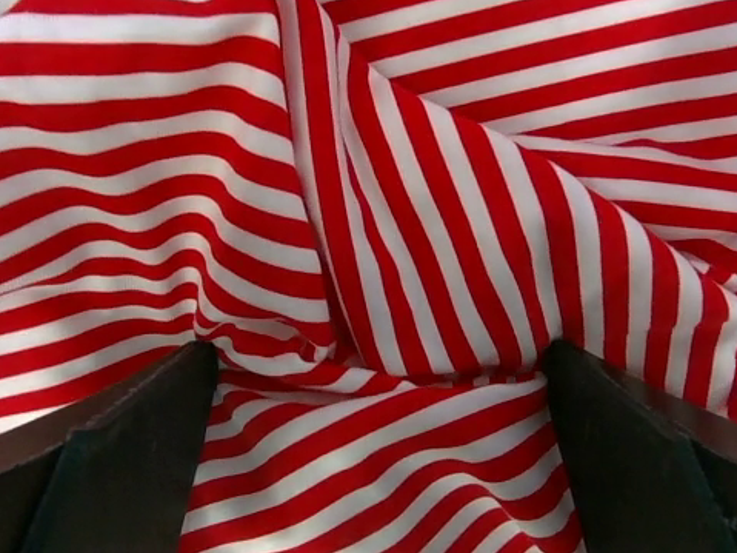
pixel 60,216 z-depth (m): 0.12
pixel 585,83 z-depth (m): 0.12
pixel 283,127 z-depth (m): 0.12
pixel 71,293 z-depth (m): 0.13
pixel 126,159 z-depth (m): 0.12
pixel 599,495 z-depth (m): 0.11
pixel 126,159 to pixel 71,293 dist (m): 0.03
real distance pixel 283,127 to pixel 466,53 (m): 0.04
